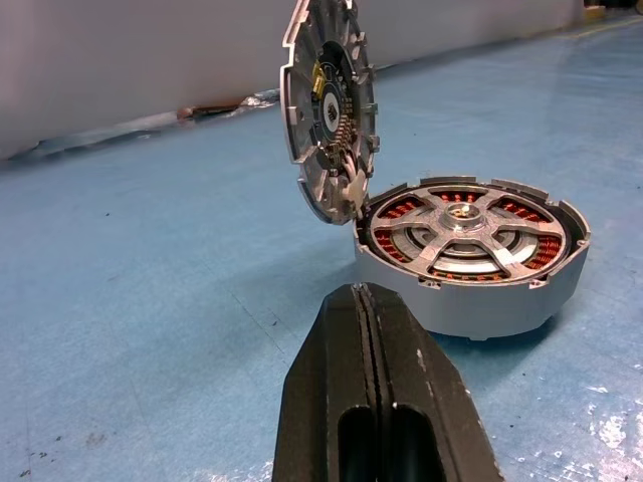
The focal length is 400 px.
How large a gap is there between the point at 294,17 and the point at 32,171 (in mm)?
408

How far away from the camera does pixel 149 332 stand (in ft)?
0.592

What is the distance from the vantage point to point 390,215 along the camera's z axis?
0.638ft

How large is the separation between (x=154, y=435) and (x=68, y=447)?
0.029 metres

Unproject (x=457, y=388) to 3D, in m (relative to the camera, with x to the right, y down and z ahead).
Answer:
(0.022, 0.024, 0.065)

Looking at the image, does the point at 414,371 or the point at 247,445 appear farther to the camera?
the point at 247,445

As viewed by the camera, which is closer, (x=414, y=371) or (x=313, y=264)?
(x=414, y=371)

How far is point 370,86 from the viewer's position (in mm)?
195

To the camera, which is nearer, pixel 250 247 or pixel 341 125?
pixel 341 125

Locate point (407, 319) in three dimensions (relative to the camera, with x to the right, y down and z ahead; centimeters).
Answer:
(1.7, 1.5, 7.7)

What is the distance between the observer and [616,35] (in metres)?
0.715

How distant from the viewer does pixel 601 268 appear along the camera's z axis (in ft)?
0.620

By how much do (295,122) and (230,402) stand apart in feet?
0.330

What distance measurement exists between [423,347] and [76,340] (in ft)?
0.568

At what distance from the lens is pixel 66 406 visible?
0.488ft

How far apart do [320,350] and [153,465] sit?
9.0 centimetres

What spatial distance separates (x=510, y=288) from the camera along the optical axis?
13.4cm

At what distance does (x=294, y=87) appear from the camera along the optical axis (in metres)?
0.126

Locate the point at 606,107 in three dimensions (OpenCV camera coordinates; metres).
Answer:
(0.290, -0.140, 0.400)

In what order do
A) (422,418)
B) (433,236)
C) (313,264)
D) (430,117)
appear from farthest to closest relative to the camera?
(430,117), (313,264), (433,236), (422,418)

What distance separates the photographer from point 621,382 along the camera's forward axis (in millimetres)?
136

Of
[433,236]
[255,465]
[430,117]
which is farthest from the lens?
[430,117]
